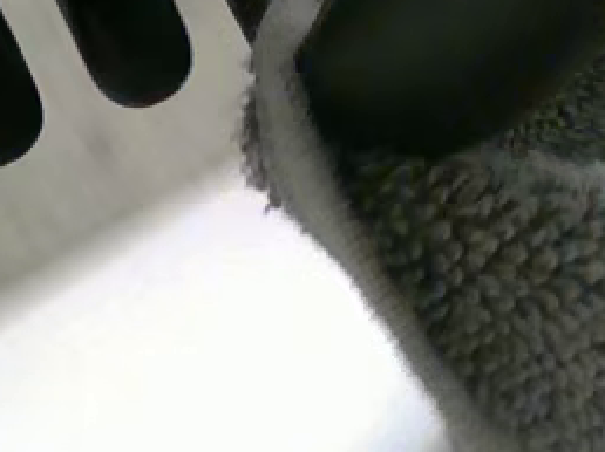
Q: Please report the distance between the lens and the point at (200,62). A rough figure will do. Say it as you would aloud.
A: seventy-six centimetres
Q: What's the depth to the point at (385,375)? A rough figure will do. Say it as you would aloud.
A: forty-one centimetres
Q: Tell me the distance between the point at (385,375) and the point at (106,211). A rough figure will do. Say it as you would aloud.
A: thirty-five centimetres
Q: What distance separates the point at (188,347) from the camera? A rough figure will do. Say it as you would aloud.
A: forty-nine centimetres
